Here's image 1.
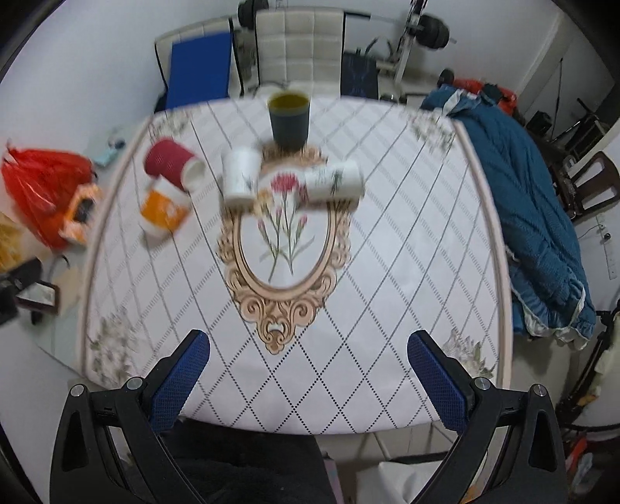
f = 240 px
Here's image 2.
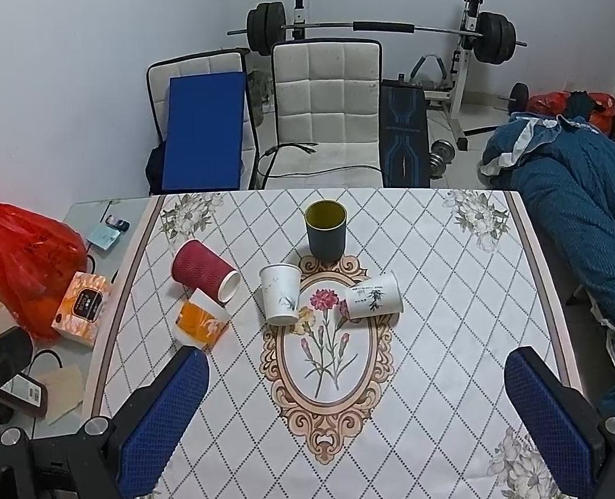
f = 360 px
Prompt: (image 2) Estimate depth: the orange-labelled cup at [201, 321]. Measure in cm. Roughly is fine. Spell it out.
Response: Fifty-five centimetres.

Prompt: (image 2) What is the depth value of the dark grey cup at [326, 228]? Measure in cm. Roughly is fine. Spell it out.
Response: Fifty-nine centimetres.

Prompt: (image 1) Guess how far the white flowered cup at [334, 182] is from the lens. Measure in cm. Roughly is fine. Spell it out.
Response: Thirty-four centimetres.

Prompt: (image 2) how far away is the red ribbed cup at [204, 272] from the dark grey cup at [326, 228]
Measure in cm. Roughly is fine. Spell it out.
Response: Twenty-two centimetres.

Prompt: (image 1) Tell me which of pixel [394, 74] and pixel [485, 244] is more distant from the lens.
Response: Pixel [394, 74].

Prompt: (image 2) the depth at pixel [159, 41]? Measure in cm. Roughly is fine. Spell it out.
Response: One hundred twenty-two centimetres.

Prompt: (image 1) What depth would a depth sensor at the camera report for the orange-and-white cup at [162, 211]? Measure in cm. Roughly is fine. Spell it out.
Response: Thirty-three centimetres.

